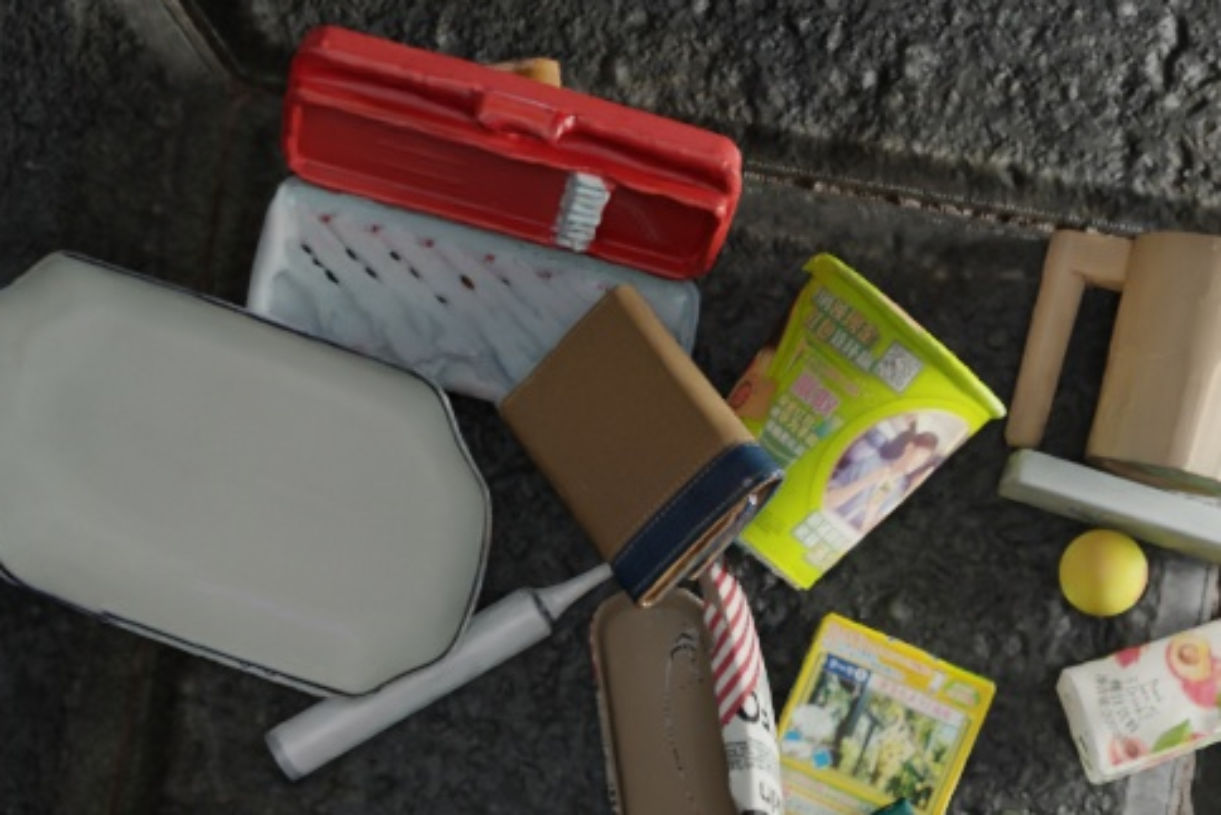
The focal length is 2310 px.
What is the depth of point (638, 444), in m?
0.99
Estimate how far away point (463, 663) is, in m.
1.06
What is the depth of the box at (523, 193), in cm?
103.2
